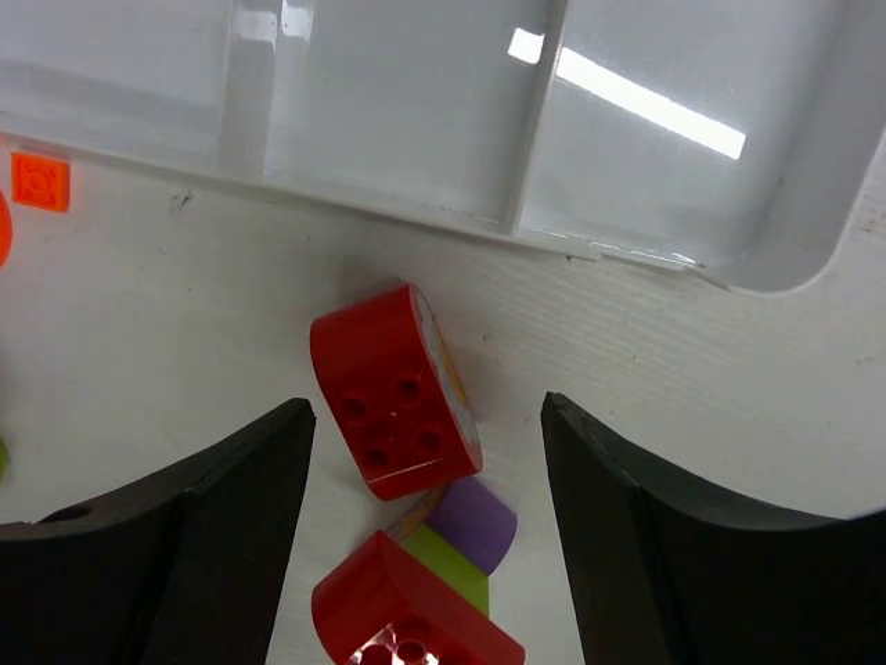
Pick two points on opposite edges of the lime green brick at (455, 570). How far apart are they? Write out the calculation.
True size ≈ 3.4 cm
Edges: (411, 533), (488, 597)
Apparent size = √((488 - 411)² + (597 - 533)²) = 100 px
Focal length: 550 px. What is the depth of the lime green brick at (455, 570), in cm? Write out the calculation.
Distance from the camera = focal length · true size / apparent size = 550 · 3.4 / 100 = 18.7 cm
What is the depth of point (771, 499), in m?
0.20
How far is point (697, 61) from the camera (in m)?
0.16
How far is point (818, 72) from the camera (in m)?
0.15
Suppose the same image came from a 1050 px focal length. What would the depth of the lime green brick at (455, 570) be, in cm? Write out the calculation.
Distance from the camera = focal length · true size / apparent size = 1050 · 3.4 / 100 = 35.7 cm
